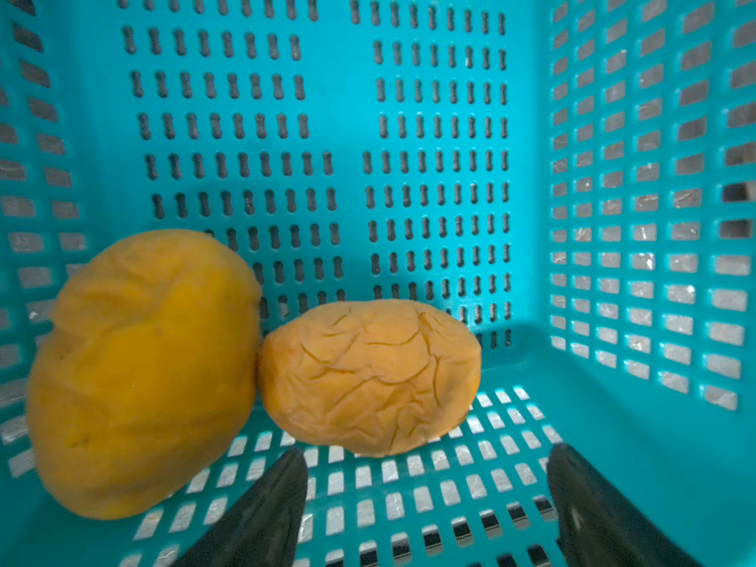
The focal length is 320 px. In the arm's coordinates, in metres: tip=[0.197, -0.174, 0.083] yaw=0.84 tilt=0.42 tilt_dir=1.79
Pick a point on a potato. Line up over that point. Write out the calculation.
Potato: pixel (368, 379)
Going straight down, the gripper lands at: (409, 424)
Error right in the image ~ -0.014 m
Error up in the image ~ 0.017 m
Image right, in the arm's axes = (cos(yaw), sin(yaw)) = (cos(0.84), sin(0.84)) = (0.667, 0.745)
Image up, in the arm's axes = (-sin(yaw), cos(yaw)) = (-0.745, 0.667)
Move = error right * image right + error up * image up = -0.014 * (0.667, 0.745) + 0.017 * (-0.745, 0.667) = (-0.022, 0.001) m
Goal = tip + move = (0.197, -0.174) + (-0.022, 0.001) = (0.175, -0.173) m
Distance to move = sqrt((-0.022)**2 + 0.001**2) = 0.022 m
Lined up to begin with (within 0.02 m)? 0.022 >= 0.02, so no
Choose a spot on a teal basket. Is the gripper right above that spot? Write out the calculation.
Teal basket: pixel (589, 174)
Going straight down, the gripper lands at: (409, 424)
Error right in the image ~ 0.087 m
Error up in the image ~ 0.090 m
Image right, in the arm's axes = (cos(yaw), sin(yaw)) = (cos(0.84), sin(0.84)) = (0.667, 0.745)
Image up, in the arm's axes = (-sin(yaw), cos(yaw)) = (-0.745, 0.667)
Move = error right * image right + error up * image up = 0.087 * (0.667, 0.745) + 0.090 * (-0.745, 0.667) = (-0.009, 0.125) m
Goal = tip + move = (0.197, -0.174) + (-0.009, 0.125) = (0.188, -0.049) m
Distance to move = sqrt((-0.009)**2 + 0.125**2) = 0.125 m
Lined up (within 0.02 m)? 0.125 >= 0.02, so no
